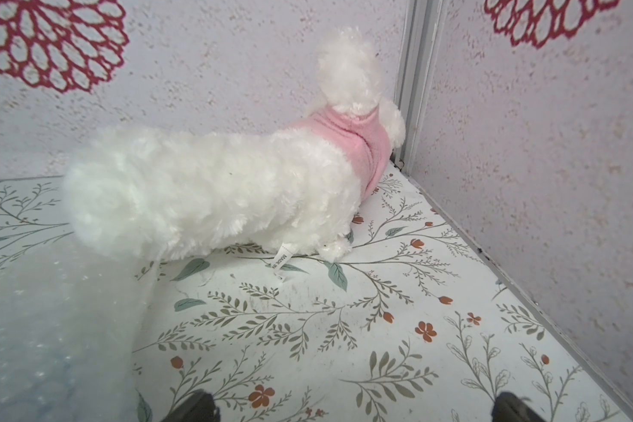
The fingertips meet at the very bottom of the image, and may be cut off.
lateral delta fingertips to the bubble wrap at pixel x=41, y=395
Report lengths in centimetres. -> Around 12.0 centimetres to the left.
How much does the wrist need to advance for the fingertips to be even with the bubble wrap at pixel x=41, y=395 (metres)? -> About 0.011 metres.
